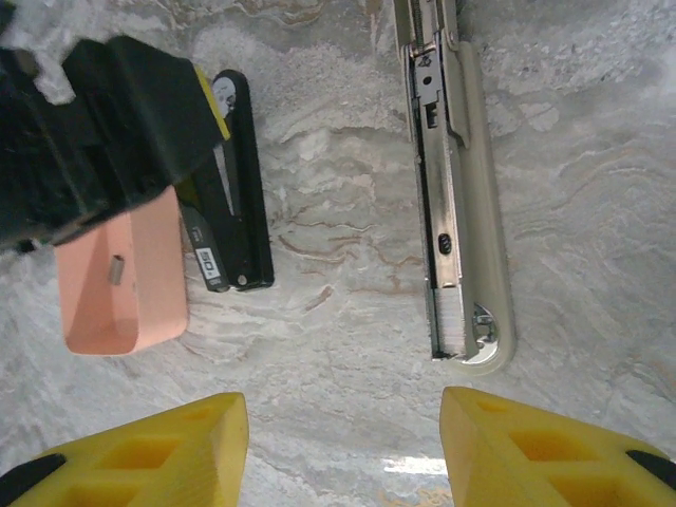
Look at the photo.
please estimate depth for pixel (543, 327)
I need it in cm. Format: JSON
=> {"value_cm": 18}
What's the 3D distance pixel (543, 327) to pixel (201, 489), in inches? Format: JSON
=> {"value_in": 6}
